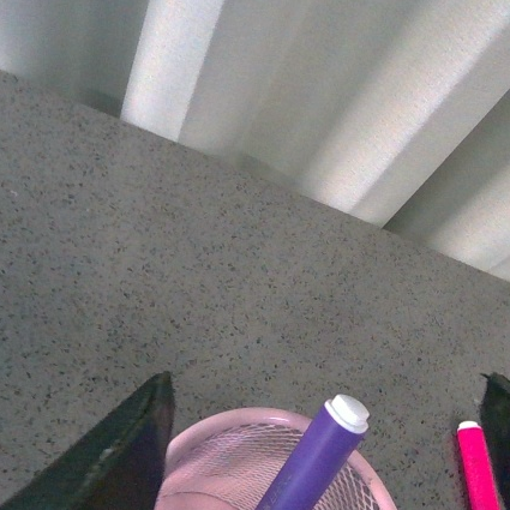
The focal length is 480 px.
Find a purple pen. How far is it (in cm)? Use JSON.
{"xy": [335, 432], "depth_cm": 13.2}
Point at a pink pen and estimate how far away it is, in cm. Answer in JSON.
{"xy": [481, 492], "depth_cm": 28.6}
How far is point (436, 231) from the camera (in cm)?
45.1
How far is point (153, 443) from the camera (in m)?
0.087
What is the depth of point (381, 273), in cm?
38.7
